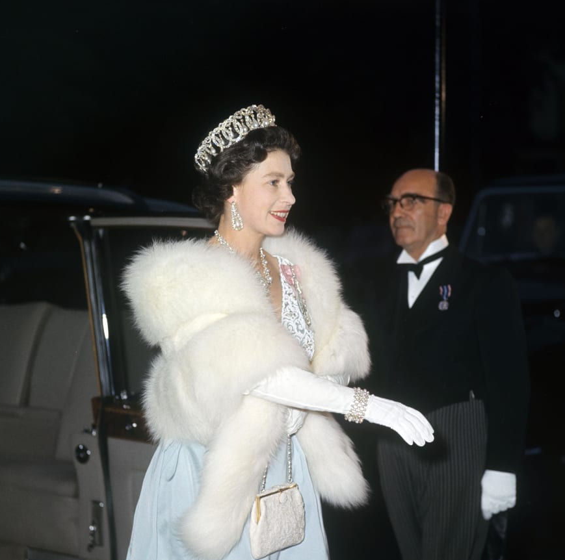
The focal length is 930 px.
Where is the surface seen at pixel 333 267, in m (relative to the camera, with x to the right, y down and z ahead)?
(0.16, -0.04, 2.82)

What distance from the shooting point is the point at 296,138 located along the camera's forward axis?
4.38 meters

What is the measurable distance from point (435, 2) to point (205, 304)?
10.0ft

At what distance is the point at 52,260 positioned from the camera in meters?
4.73

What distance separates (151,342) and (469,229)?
3.55 m

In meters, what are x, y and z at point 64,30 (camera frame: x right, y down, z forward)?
(-0.87, -1.00, 3.74)

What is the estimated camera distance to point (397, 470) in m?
3.25

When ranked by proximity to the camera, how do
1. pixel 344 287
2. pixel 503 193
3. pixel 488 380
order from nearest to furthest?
pixel 488 380 < pixel 344 287 < pixel 503 193

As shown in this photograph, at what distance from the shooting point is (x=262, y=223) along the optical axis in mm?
2517

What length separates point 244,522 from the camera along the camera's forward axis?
94.1 inches

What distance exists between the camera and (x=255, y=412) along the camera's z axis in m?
2.38

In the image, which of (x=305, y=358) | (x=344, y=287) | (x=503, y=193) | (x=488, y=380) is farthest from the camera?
(x=503, y=193)

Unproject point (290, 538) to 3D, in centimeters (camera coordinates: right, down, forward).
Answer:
(2, 69, 247)

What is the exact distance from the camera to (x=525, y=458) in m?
5.63

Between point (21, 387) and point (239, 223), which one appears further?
point (21, 387)

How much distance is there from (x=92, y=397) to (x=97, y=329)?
0.43 meters

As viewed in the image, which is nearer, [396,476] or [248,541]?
[248,541]

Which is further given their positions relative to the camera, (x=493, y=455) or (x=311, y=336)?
(x=493, y=455)

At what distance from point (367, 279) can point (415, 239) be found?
0.37m

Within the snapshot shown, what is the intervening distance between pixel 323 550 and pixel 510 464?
940 mm

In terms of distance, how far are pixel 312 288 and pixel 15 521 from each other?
1.96 metres

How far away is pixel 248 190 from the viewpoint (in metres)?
2.51

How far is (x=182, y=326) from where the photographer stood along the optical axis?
93.4 inches
